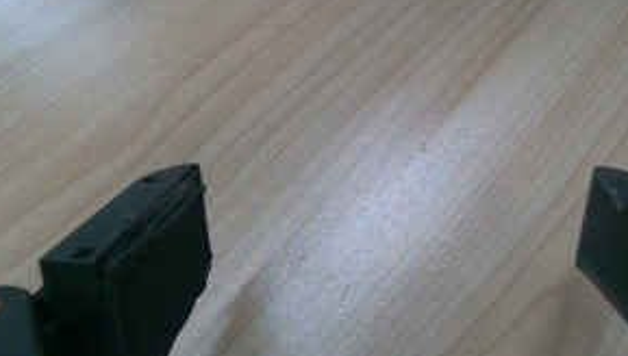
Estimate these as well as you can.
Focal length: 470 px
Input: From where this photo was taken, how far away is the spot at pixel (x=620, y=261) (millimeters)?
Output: The depth is 81 mm.
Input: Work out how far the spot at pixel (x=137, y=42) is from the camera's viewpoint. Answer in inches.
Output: It's 6.8 in away.
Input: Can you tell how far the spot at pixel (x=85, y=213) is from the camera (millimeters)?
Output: Looks like 139 mm.
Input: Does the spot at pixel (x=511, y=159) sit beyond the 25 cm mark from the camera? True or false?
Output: false
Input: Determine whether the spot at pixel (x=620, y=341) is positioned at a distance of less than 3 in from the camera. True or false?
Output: false
